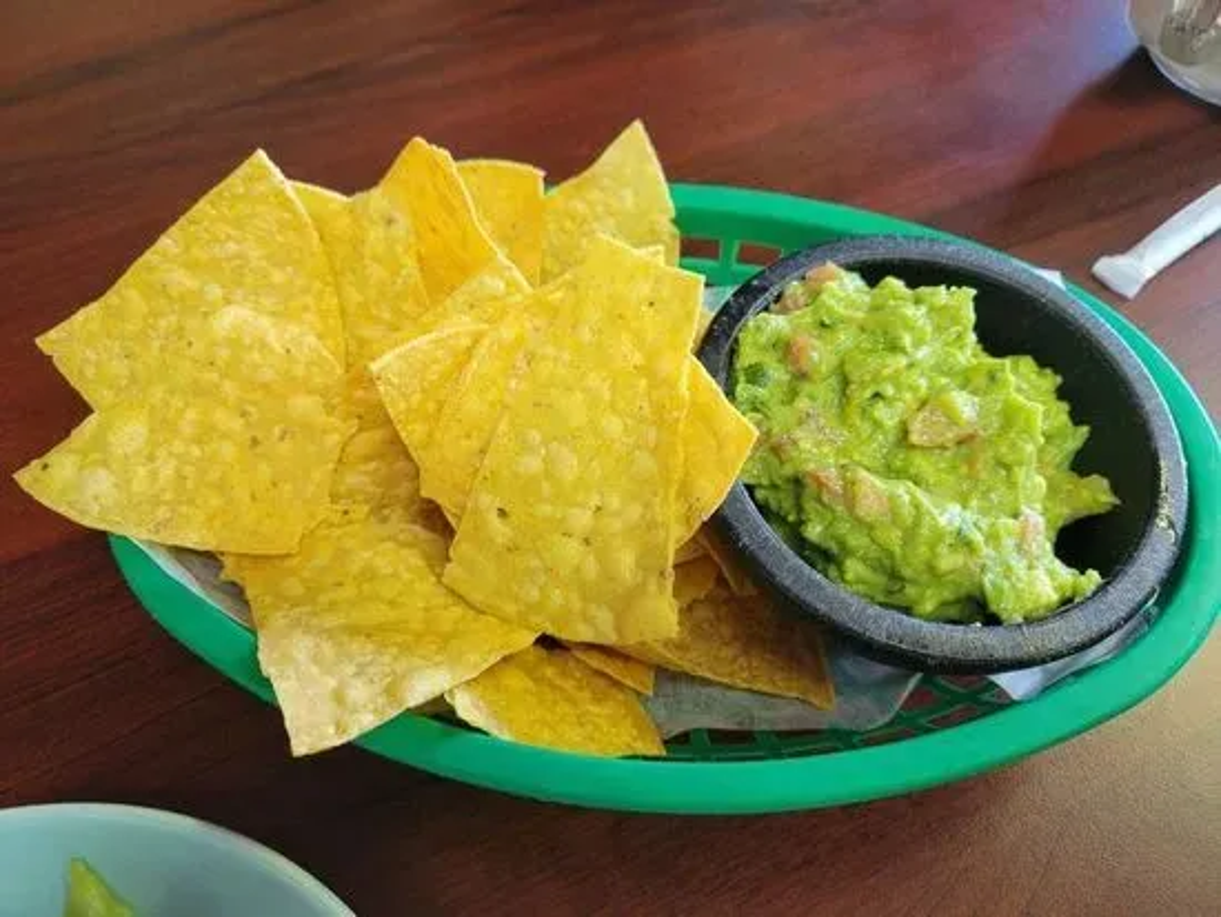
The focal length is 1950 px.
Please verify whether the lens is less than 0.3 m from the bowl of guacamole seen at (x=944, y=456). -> no
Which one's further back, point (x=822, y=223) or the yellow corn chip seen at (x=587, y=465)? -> point (x=822, y=223)
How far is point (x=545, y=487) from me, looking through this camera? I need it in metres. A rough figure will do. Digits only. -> 0.41
